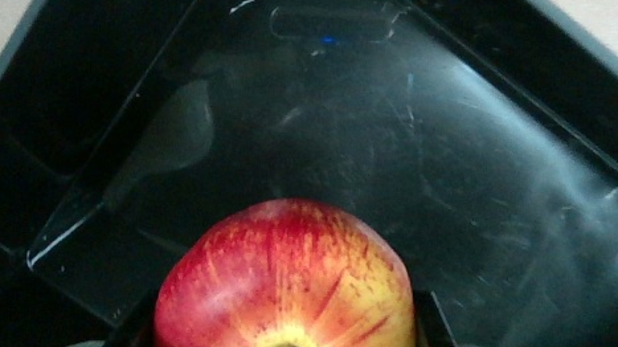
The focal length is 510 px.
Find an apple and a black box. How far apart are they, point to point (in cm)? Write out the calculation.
Apple: at (285, 326), depth ≈ 12.5 cm
Black box: at (425, 156), depth ≈ 23.9 cm
Offset in the image plane ≈ 6.8 cm
Depth offset = 23.9 - 12.5 = 11.4 cm
Straight-line distance = √(offset in the image plane² + depth offset²) = √(6.8² + 11.4²) = 13.3 cm
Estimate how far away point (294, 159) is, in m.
0.24
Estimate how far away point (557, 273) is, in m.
0.25
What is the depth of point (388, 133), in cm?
23.7
